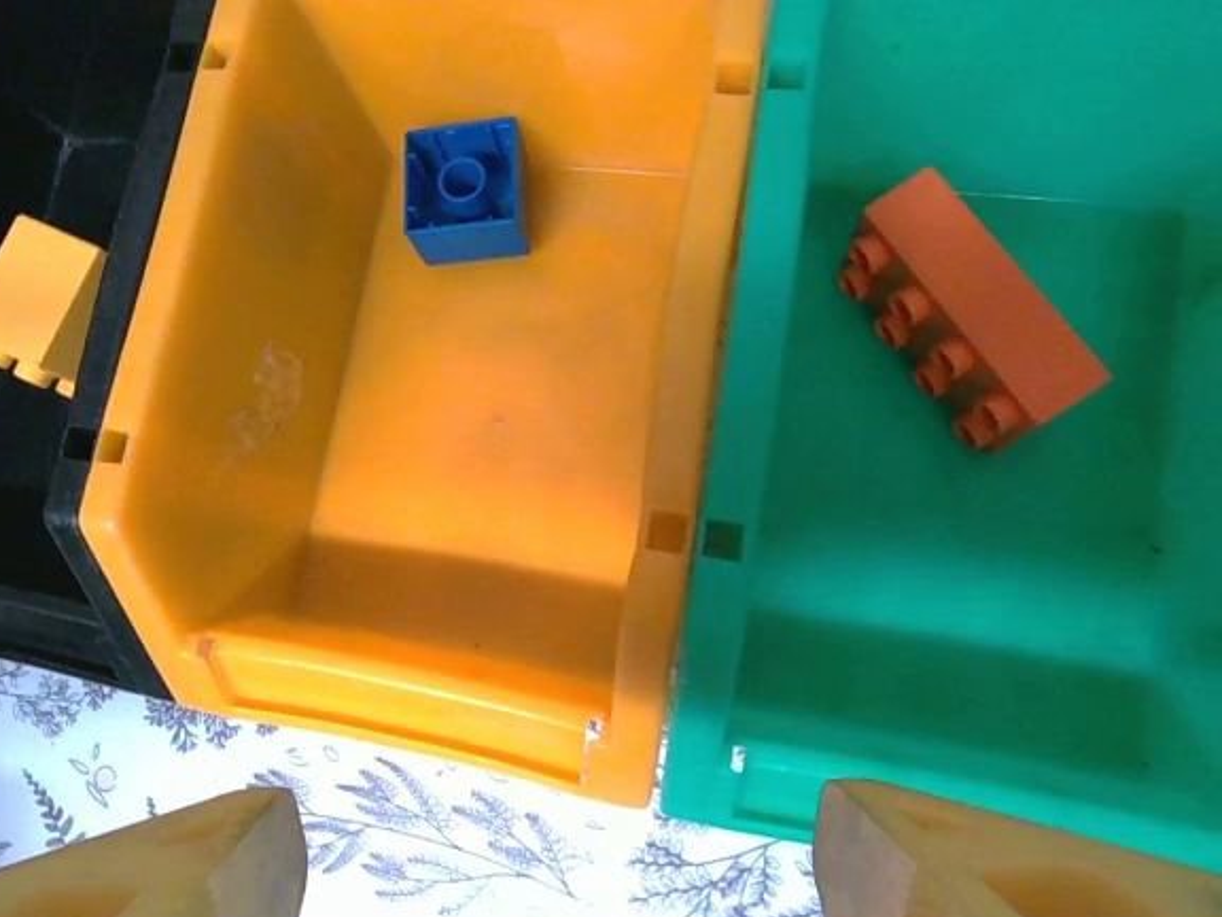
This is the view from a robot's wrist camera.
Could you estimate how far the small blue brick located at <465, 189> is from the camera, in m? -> 0.229 m.
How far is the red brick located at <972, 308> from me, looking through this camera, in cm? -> 18.4 cm.
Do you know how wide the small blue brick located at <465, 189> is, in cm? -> 3.1 cm.
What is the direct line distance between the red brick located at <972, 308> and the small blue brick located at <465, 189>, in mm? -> 134 mm.
